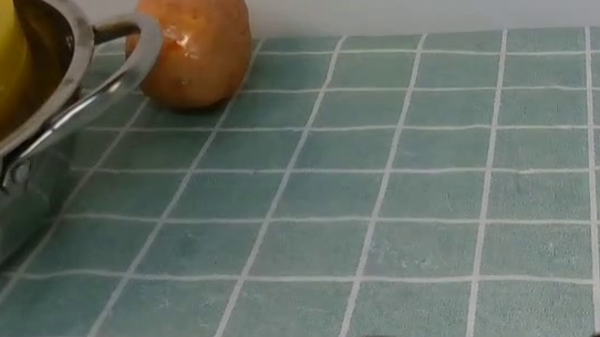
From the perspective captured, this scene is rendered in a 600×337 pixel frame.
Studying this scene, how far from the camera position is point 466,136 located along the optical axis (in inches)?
18.68

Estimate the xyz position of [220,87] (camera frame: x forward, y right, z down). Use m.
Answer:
(0.519, -0.039, -0.041)

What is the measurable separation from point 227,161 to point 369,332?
0.149 meters

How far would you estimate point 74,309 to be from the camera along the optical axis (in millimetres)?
418

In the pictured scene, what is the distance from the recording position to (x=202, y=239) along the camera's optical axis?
44.2 cm

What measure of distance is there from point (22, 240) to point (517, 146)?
0.216 meters

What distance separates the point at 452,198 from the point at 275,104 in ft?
0.442

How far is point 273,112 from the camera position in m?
0.526

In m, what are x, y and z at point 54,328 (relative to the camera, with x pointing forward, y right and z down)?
(0.411, -0.093, 0.062)

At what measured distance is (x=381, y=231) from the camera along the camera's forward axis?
1.388 feet

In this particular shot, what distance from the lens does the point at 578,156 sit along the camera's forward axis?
1.453ft

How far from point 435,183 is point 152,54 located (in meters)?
0.133

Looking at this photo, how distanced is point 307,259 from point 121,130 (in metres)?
0.162

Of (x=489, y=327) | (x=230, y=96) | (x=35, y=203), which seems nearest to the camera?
(x=489, y=327)

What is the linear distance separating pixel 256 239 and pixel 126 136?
127 millimetres

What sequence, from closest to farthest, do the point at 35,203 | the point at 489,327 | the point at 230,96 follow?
the point at 489,327, the point at 35,203, the point at 230,96

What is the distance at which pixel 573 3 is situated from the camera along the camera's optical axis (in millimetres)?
547

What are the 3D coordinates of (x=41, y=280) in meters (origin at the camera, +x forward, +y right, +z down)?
(0.438, -0.105, 0.046)

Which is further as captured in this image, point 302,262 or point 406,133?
point 406,133

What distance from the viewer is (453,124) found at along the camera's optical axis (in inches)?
19.08

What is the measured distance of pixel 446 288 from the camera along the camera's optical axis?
384 millimetres

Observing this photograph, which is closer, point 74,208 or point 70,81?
point 70,81

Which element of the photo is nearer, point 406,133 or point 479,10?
point 406,133
